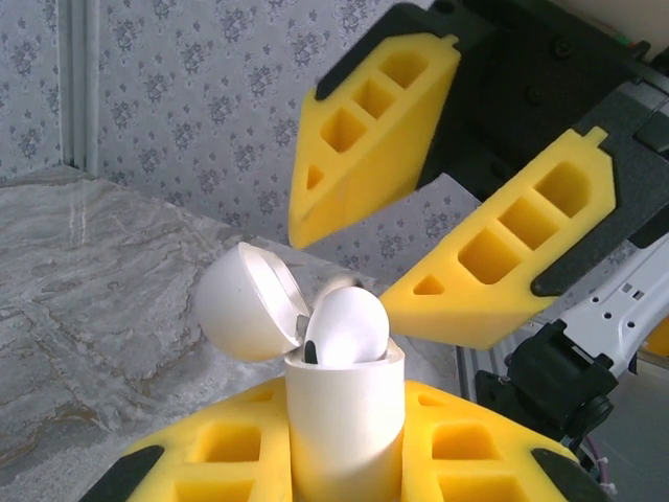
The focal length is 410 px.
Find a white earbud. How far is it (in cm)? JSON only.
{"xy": [349, 324], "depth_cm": 6.8}
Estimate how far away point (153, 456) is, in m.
0.060
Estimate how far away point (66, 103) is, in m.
0.701
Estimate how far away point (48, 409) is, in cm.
33.7
